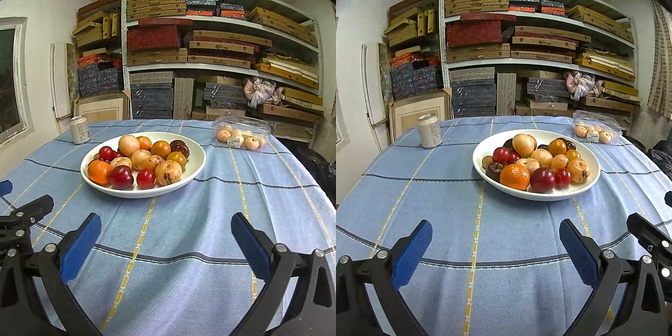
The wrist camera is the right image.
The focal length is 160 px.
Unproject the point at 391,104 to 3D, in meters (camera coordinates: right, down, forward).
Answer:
(-1.034, -0.611, 1.131)

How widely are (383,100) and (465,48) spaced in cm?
88.9

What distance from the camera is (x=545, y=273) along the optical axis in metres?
0.148

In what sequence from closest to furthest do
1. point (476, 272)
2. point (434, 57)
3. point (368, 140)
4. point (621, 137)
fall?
point (476, 272), point (621, 137), point (368, 140), point (434, 57)

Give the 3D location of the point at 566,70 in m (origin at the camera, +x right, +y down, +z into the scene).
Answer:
(0.582, -0.904, 1.192)

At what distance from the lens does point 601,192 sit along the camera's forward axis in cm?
25.8

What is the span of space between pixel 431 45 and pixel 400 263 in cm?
191.7

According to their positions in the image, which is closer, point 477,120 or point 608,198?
point 608,198

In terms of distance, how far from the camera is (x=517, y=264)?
160 millimetres

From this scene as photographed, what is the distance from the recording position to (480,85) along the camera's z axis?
1.207 metres

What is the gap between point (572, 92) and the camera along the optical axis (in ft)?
3.759

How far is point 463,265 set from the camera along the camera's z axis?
15.7 cm

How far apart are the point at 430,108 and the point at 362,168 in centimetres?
78.4

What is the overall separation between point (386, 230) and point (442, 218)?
0.100 meters

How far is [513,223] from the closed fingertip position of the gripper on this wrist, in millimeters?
92

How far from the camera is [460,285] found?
13.5cm

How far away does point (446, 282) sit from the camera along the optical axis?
137mm

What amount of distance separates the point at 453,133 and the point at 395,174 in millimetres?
249

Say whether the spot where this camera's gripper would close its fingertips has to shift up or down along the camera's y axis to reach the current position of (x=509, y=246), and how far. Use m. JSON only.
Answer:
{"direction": "down", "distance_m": 0.056}

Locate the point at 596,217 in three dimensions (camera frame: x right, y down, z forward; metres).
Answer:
(0.147, 0.076, 0.211)

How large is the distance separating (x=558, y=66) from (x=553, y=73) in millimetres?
120

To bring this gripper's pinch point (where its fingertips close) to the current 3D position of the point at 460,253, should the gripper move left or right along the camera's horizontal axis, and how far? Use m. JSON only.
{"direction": "left", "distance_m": 0.047}

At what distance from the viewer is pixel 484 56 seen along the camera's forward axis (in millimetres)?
1035

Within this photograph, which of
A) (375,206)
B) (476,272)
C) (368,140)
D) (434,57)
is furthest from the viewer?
(434,57)

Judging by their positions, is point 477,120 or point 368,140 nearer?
point 477,120

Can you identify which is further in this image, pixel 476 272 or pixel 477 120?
pixel 477 120

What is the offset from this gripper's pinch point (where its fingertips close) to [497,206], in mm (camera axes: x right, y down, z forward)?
(-3, 17, 111)
